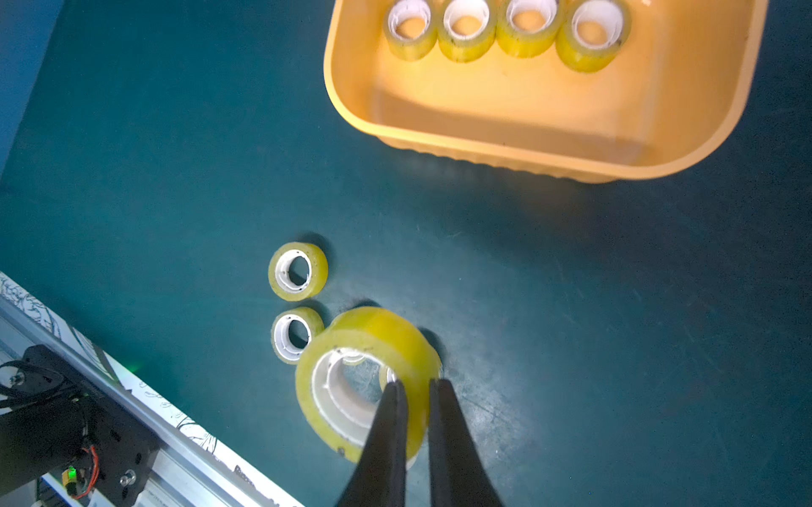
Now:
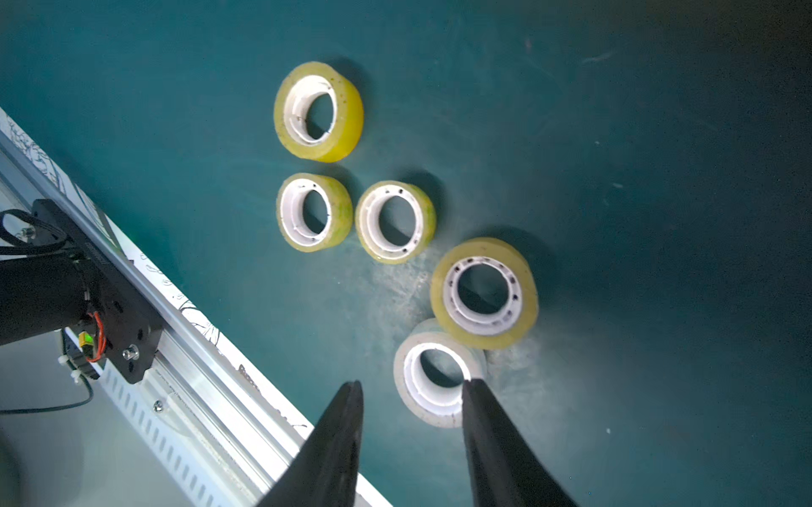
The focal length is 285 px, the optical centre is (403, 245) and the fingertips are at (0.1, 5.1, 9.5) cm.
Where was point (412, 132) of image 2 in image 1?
[361, 277]
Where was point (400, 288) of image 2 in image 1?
[361, 379]
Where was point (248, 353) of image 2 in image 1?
[244, 454]
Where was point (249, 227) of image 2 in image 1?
[245, 349]
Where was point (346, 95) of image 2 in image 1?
[317, 261]
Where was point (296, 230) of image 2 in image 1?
[285, 349]
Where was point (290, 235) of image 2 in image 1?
[281, 353]
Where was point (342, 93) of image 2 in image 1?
[315, 260]
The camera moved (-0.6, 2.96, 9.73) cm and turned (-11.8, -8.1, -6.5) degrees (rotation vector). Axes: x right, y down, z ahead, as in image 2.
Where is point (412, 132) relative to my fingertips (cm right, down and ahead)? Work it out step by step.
Match in image 1: (361, 277)
Lens distortion: small, but non-square pixels can throw off triangulation
Depth by eye ≈ 15.5 cm
Right of the camera ≈ 0.5 cm
Down from the camera ≈ -5.7 cm
From the fingertips = (right, down, depth) - fingertips = (0.5, -5.7, 15.5) - (0.1, 5.1, 9.5) = (0.4, -10.8, 6.0) cm
Between the fingers? no
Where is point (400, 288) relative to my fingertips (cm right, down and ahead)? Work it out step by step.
Match in image 1: (361, 379)
Lens distortion: small, but non-square pixels can throw off triangulation
Depth by eye ≈ 16.6 cm
Right of the camera ≈ -0.2 cm
Down from the camera ≈ 2.3 cm
From the fingertips = (right, down, depth) - fingertips = (-0.2, 2.3, 16.6) - (0.1, 5.1, 9.5) = (-0.3, -2.8, 7.1) cm
Between the fingers? no
